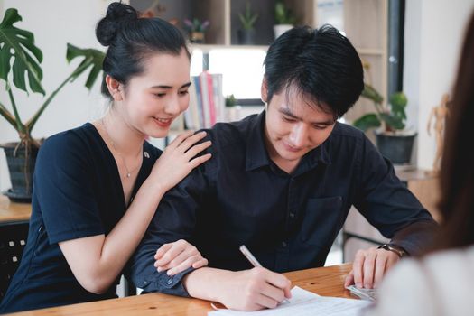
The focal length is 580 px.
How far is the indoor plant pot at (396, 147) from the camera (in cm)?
331.6
